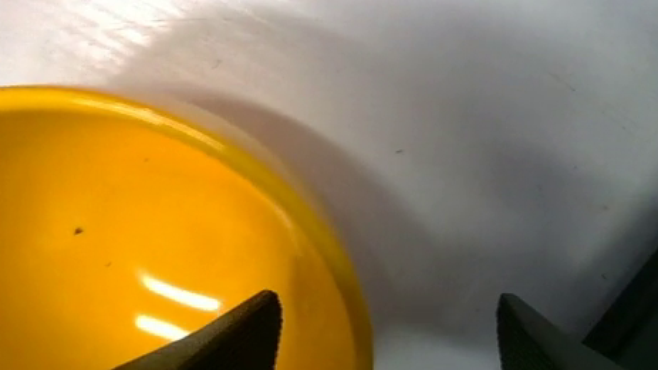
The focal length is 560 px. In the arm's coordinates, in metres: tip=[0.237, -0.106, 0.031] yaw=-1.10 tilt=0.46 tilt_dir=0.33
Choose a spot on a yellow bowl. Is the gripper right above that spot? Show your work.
Yellow bowl: pixel (112, 276)
Spot straight below the gripper: (384, 261)
Gap right in the picture ~ -0.078 m
Gap up in the picture ~ 0.001 m
Picture right, in the arm's axes = (cos(yaw), sin(yaw)) = (cos(-1.10), sin(-1.10)) = (0.454, -0.891)
Picture up, in the arm's axes = (-sin(yaw), cos(yaw)) = (0.891, 0.454)
Move = gap right * picture right + gap up * picture up = -0.078 * (0.454, -0.891) + 0.001 * (0.891, 0.454) = (-0.035, 0.070) m
Goal = tip + move = (0.237, -0.106) + (-0.035, 0.070) = (0.202, -0.036) m
Length of the move = sqrt((-0.035)**2 + 0.070**2) = 0.078 m
Lined up (within 0.02 m)? 0.078 >= 0.02, so no
